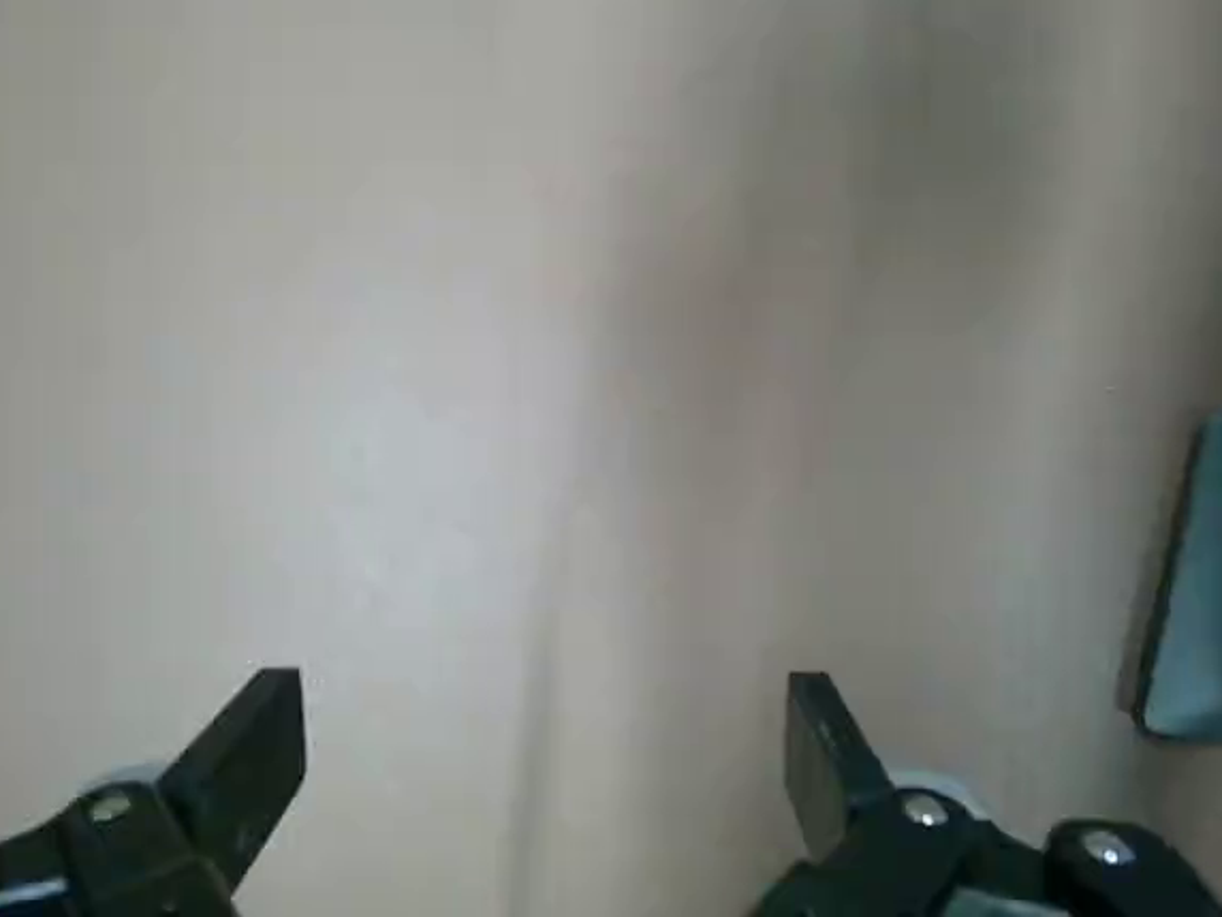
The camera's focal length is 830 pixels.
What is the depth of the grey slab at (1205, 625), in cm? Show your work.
Physical size ≈ 21.1 cm
Opposite edges: (1205, 424), (1205, 740)
Size in the image = 740 − 424 = 316 px
Distance from the camera = focal length × physical size ÷ size in the image = 830 × 21.1 ÷ 316 = 55.4 cm
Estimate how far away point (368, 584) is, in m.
0.517
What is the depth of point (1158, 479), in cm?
52.2
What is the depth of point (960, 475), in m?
0.518
